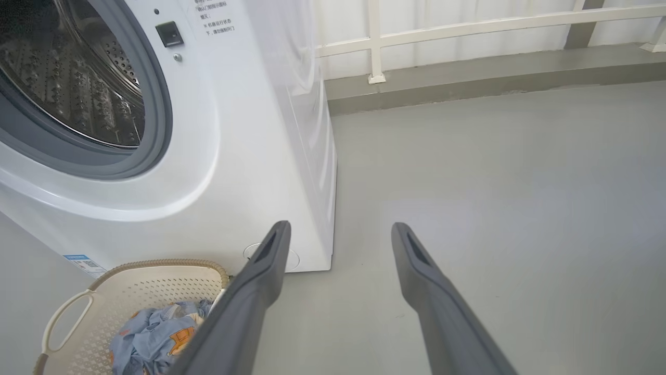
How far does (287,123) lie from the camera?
0.307 m

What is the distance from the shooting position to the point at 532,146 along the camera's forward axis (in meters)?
0.707

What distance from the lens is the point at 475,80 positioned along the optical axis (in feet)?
3.042

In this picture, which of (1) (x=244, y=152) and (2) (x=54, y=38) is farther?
(2) (x=54, y=38)

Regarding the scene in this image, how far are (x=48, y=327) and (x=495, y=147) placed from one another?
1.017 meters

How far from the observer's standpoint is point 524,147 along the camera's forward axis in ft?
2.329

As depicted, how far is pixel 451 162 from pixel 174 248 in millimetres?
692

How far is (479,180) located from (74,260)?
94.8 cm

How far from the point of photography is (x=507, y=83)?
0.922 metres

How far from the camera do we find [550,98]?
34.34 inches

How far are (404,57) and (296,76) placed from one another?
85.7 centimetres

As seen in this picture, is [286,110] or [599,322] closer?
[286,110]

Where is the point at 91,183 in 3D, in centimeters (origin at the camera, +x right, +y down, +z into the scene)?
(-37.5, -0.4, 39.5)

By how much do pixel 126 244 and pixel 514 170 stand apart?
88.0cm

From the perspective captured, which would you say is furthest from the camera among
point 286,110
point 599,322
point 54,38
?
point 54,38

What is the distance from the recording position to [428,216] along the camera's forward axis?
0.589m

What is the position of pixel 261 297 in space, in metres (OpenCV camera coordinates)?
(-0.020, 0.032, 0.073)

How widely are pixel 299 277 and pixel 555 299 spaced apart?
45.2 centimetres

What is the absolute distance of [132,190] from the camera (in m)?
0.403

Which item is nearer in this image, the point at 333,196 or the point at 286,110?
the point at 286,110

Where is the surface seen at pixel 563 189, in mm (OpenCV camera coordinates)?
(534, 8, 580)

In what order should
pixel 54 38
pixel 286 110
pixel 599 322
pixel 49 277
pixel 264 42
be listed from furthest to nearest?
pixel 49 277, pixel 54 38, pixel 599 322, pixel 286 110, pixel 264 42

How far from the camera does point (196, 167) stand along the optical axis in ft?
1.189
